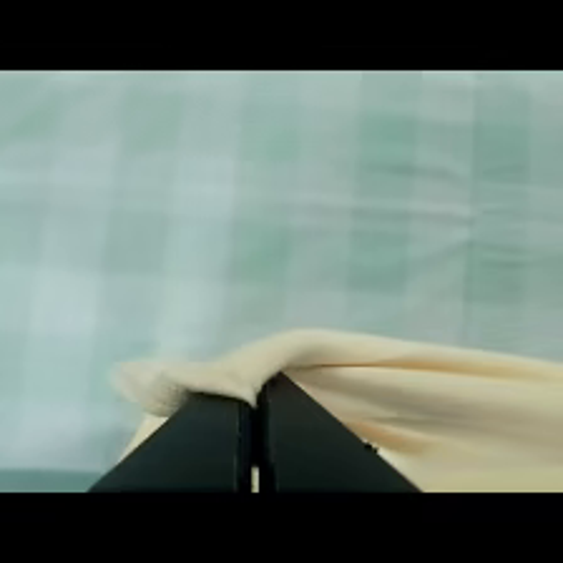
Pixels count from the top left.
Determine the distance from the spot at (116, 96) to the spot at (438, 119). (Unit: millimetres)
Answer:
211 mm
How far off is the spot at (413, 179) from whoever took this picture? (Unit: millimetres)
Answer:
395 mm
Estimate depth: the spot at (529, 353). (Unit: millimetres)
Answer:
388 mm
Camera-to-spot at (84, 129) range? (Unit: millimetres)
Answer:
390 mm
Let me know the depth of the spot at (287, 192). (Unit: millimetres)
Answer:
393 mm
Find the depth of the spot at (559, 174). (Unit: millimetres)
Answer:
400 mm
